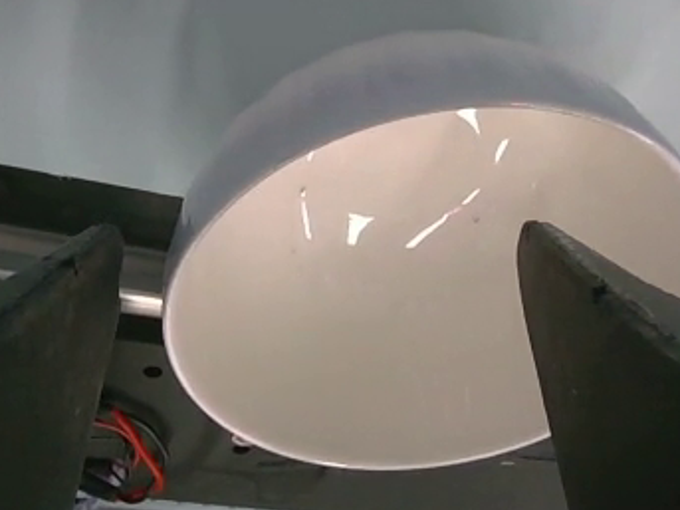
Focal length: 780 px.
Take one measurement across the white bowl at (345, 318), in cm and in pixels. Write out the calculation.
True size ≈ 10.9 cm
Edge pixels: (221, 424), (610, 88)
Size in the image = √((610 - 221)² + (424 - 88)²) = 514 px
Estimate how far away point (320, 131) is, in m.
0.131
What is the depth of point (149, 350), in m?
0.256
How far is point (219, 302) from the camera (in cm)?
16.7
